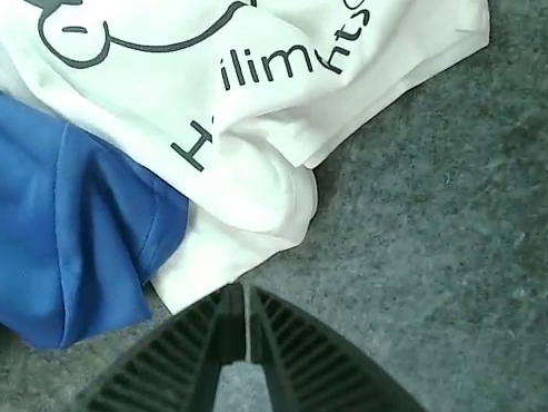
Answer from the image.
depth reading for the blue shirt at (20, 226):
20.1 centimetres
nearer to lens (the white shirt at (253, 70) / the spot at pixel (435, 267)):
the white shirt at (253, 70)
the spot at pixel (186, 117) depth value:
22.3 centimetres
viewer distance to the spot at pixel (340, 74):
21.5 centimetres
nearer the camera, the spot at pixel (29, 236) or the spot at pixel (141, 310):
the spot at pixel (29, 236)
